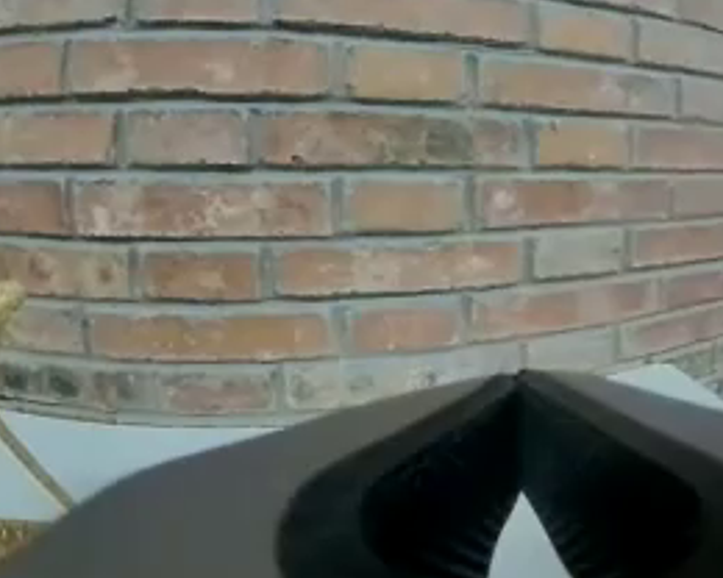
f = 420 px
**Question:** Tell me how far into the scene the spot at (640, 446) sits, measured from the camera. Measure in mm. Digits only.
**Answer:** 61

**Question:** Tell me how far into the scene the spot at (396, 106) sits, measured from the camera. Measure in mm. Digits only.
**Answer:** 345

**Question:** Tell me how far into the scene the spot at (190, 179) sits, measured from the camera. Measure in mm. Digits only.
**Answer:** 363

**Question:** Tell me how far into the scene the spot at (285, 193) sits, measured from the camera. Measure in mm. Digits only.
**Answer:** 369

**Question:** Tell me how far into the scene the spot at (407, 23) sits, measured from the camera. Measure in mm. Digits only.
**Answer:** 314

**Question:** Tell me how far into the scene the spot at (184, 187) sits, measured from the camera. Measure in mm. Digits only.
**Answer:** 366

